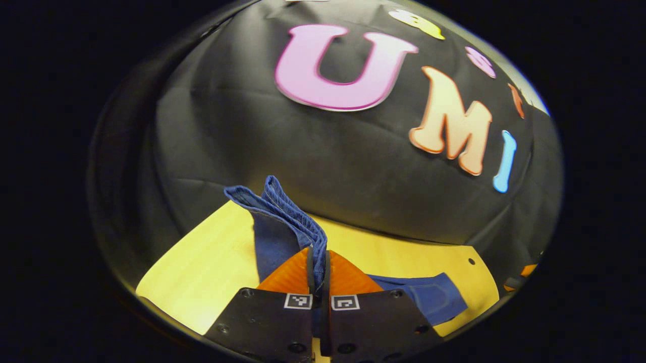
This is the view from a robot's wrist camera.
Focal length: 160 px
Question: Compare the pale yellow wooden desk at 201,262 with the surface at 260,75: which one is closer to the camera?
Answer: The pale yellow wooden desk at 201,262 is nearer the lens.

